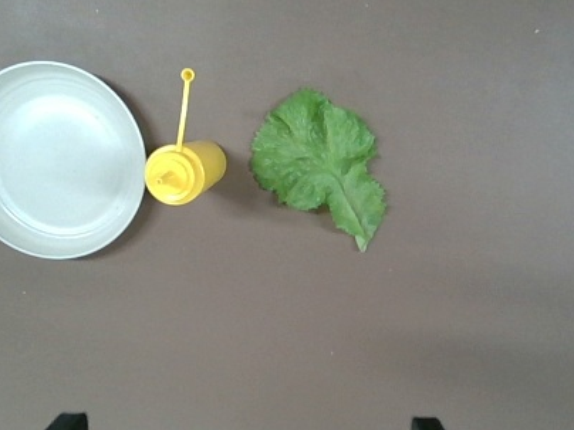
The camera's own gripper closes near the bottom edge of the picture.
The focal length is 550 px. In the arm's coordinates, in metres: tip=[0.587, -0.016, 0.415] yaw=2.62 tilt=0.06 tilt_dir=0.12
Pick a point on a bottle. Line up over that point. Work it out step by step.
Bottle: at (182, 171)
Going straight down, the gripper lands at: (296, 225)
Offset right in the image ≈ -0.081 m
Offset up in the image ≈ 0.064 m
Image right, in the arm's axes = (cos(yaw), sin(yaw)) = (cos(2.62), sin(2.62)) = (-0.867, 0.498)
Image up, in the arm's axes = (-sin(yaw), cos(yaw)) = (-0.498, -0.867)
Move = offset right * image right + offset up * image up = -0.081 * (-0.867, 0.498) + 0.064 * (-0.498, -0.867) = (0.038, -0.096) m
New position = tip + move = (0.587, -0.016) + (0.038, -0.096) = (0.625, -0.112) m
Length of the move = sqrt(0.038^2 + (-0.096)^2) = 0.103 m
Lined up to begin with (within 0.02 m)? 0.103 >= 0.02, so no
